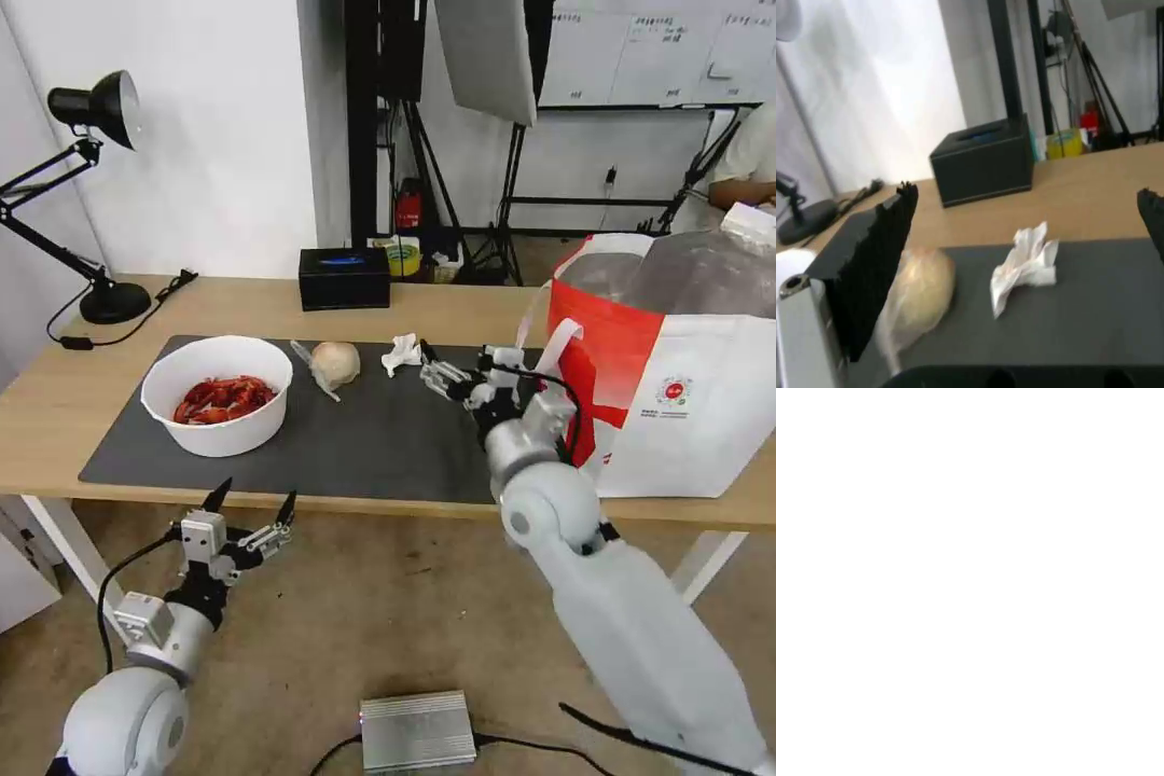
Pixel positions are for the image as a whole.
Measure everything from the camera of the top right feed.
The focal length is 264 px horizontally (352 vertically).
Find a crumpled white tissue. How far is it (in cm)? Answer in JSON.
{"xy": [1026, 265], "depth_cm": 33.9}
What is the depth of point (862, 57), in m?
0.693
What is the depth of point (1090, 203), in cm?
44.6
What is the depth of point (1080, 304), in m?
0.302
